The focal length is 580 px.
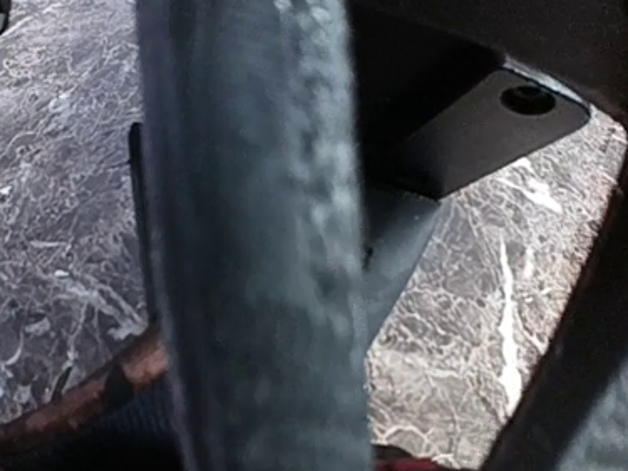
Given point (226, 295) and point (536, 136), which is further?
point (536, 136)

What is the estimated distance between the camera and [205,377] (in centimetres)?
2.8

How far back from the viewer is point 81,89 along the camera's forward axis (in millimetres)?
220

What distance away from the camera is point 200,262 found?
2.8 centimetres

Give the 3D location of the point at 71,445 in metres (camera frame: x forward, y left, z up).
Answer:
(0.079, 0.037, -0.032)

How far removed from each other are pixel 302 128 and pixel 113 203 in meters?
0.160

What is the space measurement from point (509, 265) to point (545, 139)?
0.104 metres

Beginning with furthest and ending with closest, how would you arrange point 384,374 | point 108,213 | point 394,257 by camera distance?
point 108,213
point 384,374
point 394,257

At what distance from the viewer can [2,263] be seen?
150 millimetres

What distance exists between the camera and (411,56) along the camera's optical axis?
84mm

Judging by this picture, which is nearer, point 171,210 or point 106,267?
point 171,210

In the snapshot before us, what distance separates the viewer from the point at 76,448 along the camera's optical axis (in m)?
0.079

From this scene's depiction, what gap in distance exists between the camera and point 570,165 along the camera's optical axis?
0.793 feet

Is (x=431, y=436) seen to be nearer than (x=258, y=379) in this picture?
No

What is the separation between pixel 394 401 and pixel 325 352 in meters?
0.120

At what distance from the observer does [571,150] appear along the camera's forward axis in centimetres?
25.3

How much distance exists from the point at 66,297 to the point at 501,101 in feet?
0.397

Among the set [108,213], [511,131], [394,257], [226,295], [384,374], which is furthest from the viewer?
[108,213]

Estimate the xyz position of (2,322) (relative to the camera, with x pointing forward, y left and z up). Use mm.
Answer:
(136, 83, -22)

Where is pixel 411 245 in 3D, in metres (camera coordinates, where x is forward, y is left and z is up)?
(0.120, -0.020, -0.002)

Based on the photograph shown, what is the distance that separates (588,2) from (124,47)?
248 mm

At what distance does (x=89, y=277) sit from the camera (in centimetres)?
15.2

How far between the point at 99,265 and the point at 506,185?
0.154 meters
